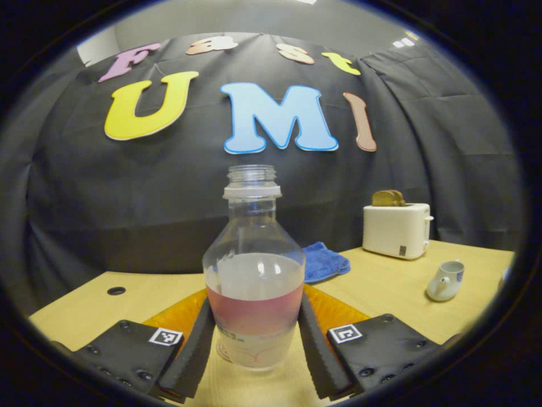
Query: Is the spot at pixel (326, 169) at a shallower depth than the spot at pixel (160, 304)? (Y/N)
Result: N
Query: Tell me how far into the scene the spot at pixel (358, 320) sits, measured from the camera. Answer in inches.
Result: 2.9 in
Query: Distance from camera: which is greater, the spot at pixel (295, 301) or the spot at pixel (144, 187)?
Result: The spot at pixel (144, 187)
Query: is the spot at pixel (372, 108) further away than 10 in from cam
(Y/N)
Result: Y
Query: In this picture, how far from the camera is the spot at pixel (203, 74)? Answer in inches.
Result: 18.8 in
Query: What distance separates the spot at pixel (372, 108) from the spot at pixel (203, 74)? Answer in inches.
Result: 31.8 in
